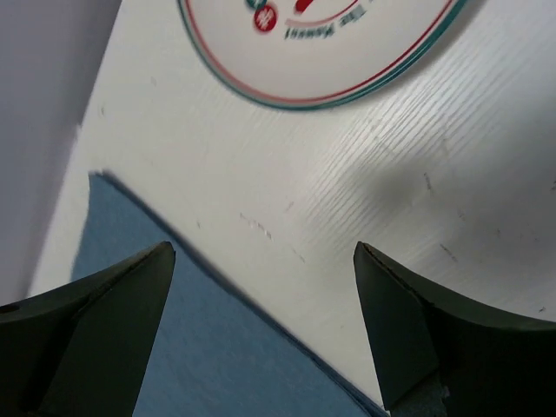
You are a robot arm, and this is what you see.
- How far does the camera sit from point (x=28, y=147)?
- About 13.8in.
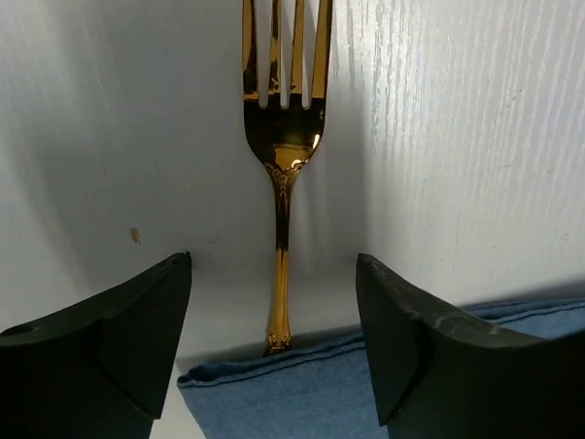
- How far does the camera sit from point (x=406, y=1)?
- About 4.4in.
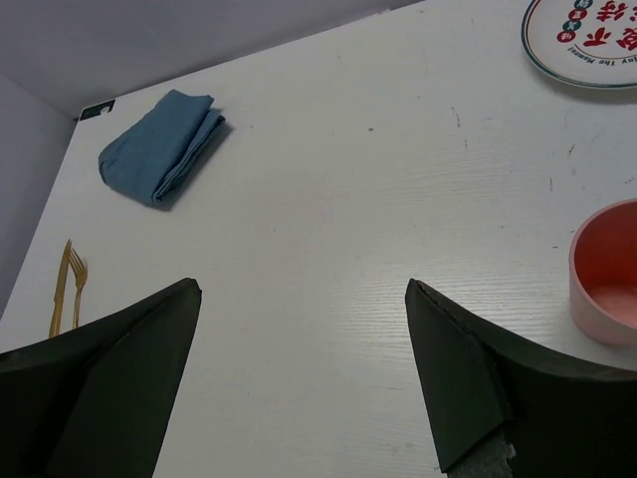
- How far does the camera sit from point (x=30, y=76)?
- About 32.1in.
